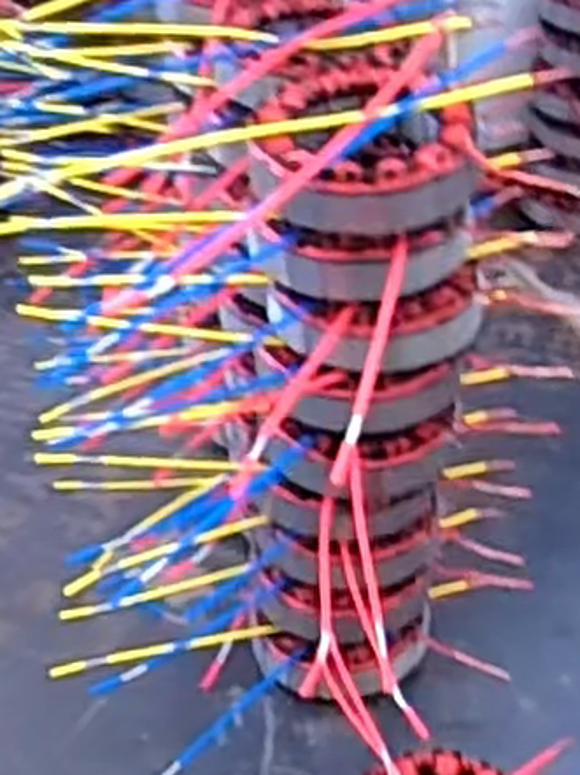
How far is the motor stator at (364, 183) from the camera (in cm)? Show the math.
Opposite edges: (250, 162), (476, 162)
Physical span ~ 8.6 cm
Span in pixels = 476 - 250 = 226 px
Focal length ~ 1210 px
Depth = focal length * physical span / span in pixels = 1210 * 8.6 / 226 = 46.0 cm
